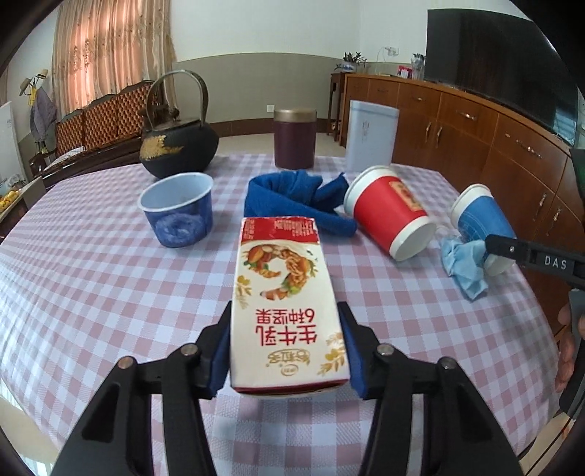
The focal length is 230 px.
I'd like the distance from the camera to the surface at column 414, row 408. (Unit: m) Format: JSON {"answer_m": 0.100}
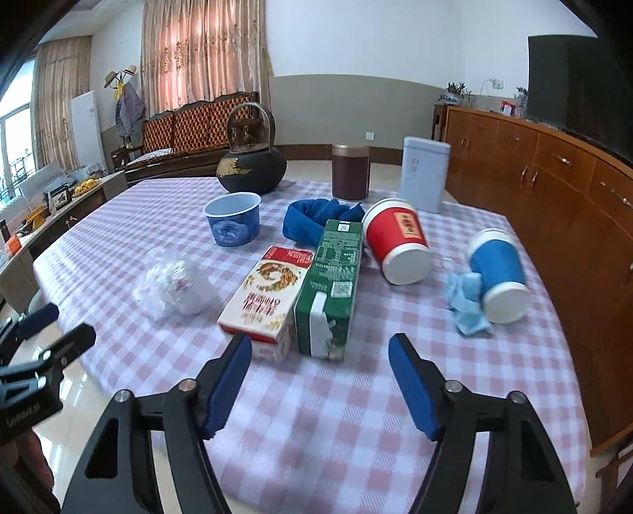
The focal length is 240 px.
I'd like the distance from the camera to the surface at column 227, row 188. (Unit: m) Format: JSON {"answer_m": 0.443}
